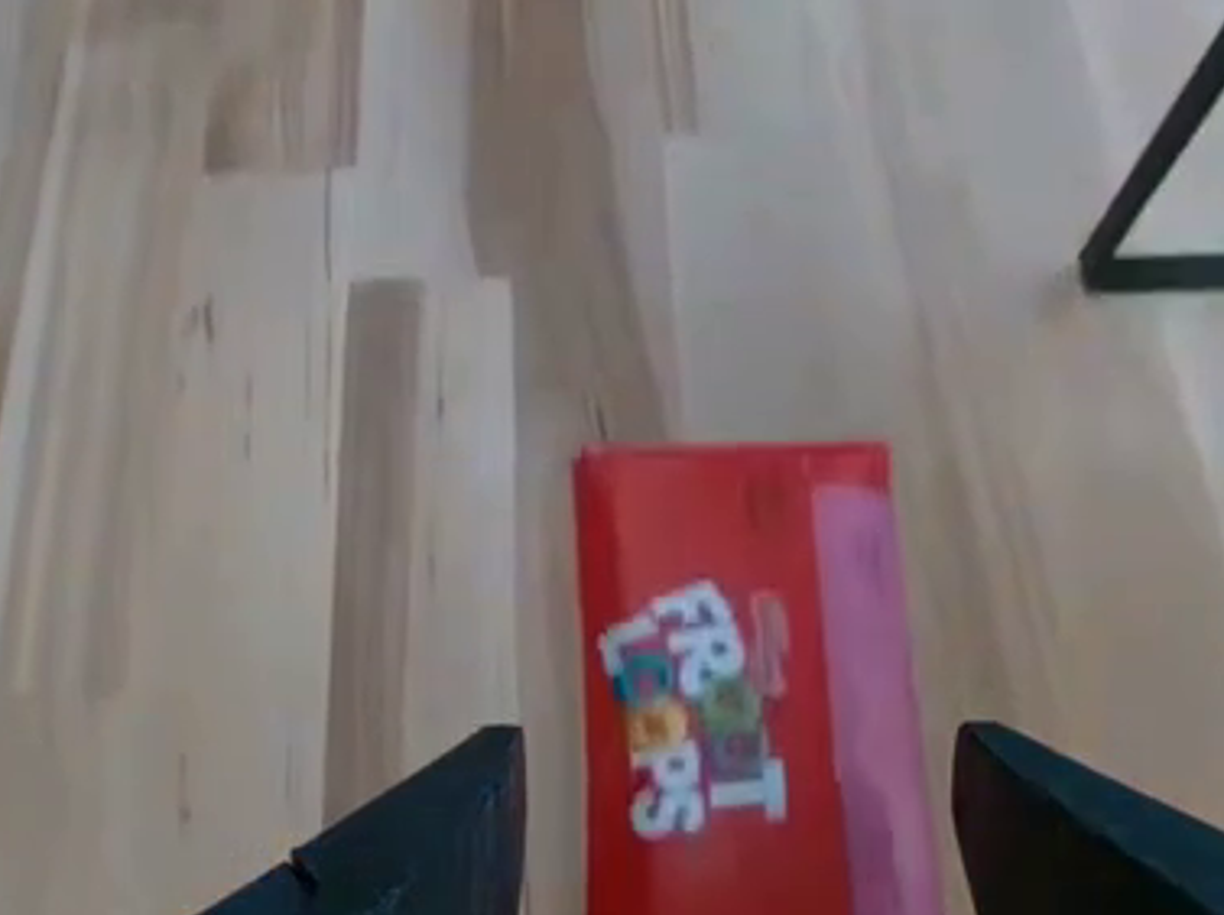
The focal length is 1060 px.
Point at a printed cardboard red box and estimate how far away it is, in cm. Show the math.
Pixel: (767, 906)
Edge pixels: (589, 748), (920, 740)
Apparent size = √((920 - 589)² + (748 - 740)²) = 331 px
Physical size ≈ 3.8 cm
Distance = focal length × physical size / apparent size = 1060 × 3.8 / 331 = 12.2 cm
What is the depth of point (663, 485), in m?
0.131
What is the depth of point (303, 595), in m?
0.255
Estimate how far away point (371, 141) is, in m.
0.306
